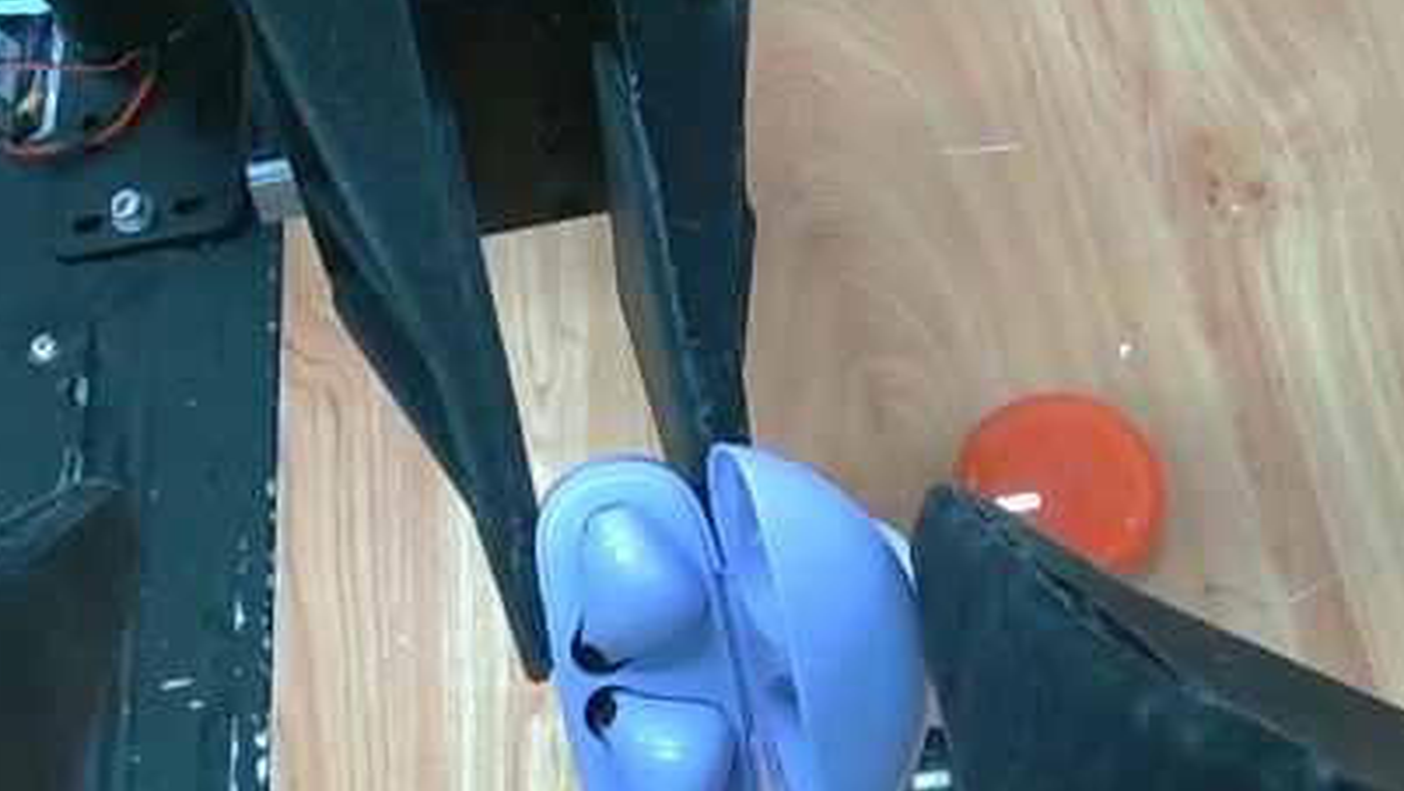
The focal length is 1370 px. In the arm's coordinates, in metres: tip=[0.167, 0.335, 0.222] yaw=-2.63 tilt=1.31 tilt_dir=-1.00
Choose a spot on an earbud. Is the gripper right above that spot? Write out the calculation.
Earbud: at (670, 750)
Where the gripper would land: (536, 541)
Gap right in the picture: about 0.014 m
Gap up in the picture: about -0.024 m
Picture right, in the arm's axes = (cos(yaw), sin(yaw)) = (cos(-2.63), sin(-2.63)) = (-0.872, -0.490)
Picture up, in the arm's axes = (-sin(yaw), cos(yaw)) = (0.490, -0.872)
Move = gap right * picture right + gap up * picture up = 0.014 * (-0.872, -0.490) + (-0.024) * (0.490, -0.872) = (-0.024, 0.014) m
Target = tip + move = (0.167, 0.335) + (-0.024, 0.014) = (0.143, 0.349) m
Length of the move = sqrt((-0.024)^2 + 0.014^2) = 0.028 m
Lined up (within 0.02 m)? 0.028 >= 0.02, so no
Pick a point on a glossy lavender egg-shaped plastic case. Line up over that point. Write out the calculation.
Glossy lavender egg-shaped plastic case: at (747, 631)
Where the gripper would land: (536, 541)
Gap right in the picture: about 0.023 m
Gap up in the picture: about -0.010 m
Picture right, in the arm's axes = (cos(yaw), sin(yaw)) = (cos(-2.63), sin(-2.63)) = (-0.872, -0.490)
Picture up, in the arm's axes = (-sin(yaw), cos(yaw)) = (0.490, -0.872)
Move = gap right * picture right + gap up * picture up = 0.023 * (-0.872, -0.490) + (-0.010) * (0.490, -0.872) = (-0.025, -0.003) m
Target = tip + move = (0.167, 0.335) + (-0.025, -0.003) = (0.142, 0.332) m
Length of the move = sqrt((-0.025)^2 + (-0.003)^2) = 0.025 m
Lined up already (within 0.02 m)? 0.025 >= 0.02, so no
